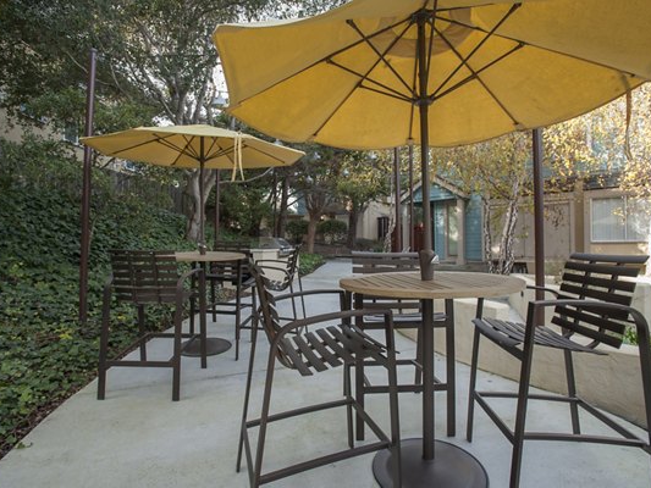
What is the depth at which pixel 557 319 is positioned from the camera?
2271mm

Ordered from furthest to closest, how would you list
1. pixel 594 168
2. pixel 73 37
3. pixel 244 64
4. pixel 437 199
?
pixel 437 199
pixel 594 168
pixel 73 37
pixel 244 64

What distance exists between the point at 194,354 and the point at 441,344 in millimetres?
2157

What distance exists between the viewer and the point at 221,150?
470 centimetres

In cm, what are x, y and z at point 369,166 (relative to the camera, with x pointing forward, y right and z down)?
(1262, 135, -236)

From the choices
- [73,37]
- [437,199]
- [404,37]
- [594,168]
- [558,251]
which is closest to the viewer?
[404,37]

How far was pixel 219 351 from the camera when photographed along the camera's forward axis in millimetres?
3744

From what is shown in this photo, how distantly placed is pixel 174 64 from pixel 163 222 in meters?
3.80

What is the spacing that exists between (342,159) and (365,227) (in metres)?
10.6

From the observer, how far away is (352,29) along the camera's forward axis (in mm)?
1946

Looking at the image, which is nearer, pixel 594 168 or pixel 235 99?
pixel 235 99

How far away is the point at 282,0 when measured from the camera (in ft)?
27.8

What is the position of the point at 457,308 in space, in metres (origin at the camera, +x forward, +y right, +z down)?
(3.41, 1.09, 0.53)

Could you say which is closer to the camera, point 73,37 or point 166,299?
point 166,299

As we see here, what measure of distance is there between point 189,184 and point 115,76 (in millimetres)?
2604

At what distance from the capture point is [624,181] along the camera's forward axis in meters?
7.46

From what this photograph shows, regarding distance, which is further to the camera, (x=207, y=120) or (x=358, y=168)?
(x=358, y=168)

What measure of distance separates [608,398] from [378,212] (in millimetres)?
23169

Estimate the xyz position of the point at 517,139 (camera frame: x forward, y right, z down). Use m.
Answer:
(7.06, 3.28, -1.79)

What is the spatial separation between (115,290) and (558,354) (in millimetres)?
3110

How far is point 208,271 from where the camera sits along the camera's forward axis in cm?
509

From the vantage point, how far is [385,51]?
2.26 m

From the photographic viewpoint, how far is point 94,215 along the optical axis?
729 cm
